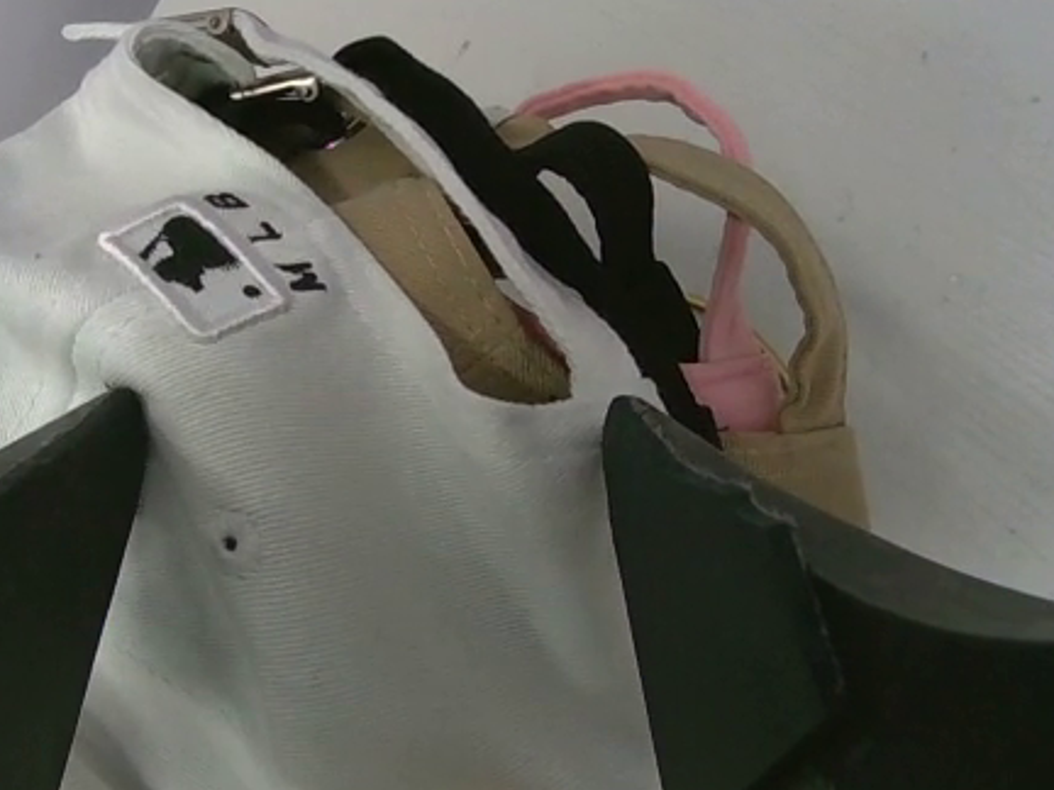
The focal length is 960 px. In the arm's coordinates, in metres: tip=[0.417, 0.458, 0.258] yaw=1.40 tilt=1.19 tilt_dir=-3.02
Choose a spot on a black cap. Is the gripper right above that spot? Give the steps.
Black cap: at (474, 149)
Going straight down, the gripper lands at: (372, 415)
Offset right in the picture ≈ 0.006 m
Offset up in the picture ≈ 0.049 m
Picture right, in the arm's axes = (cos(yaw), sin(yaw)) = (cos(1.40), sin(1.40)) = (0.170, 0.985)
Picture up, in the arm's axes = (-sin(yaw), cos(yaw)) = (-0.985, 0.170)
Move = offset right * picture right + offset up * picture up = 0.006 * (0.170, 0.985) + 0.049 * (-0.985, 0.170) = (-0.047, 0.014) m
Target = tip + move = (0.417, 0.458) + (-0.047, 0.014) = (0.370, 0.472) m
Length of the move = sqrt((-0.047)^2 + 0.014^2) = 0.049 m
Lined up (within 0.02 m)? 0.049 >= 0.02, so no
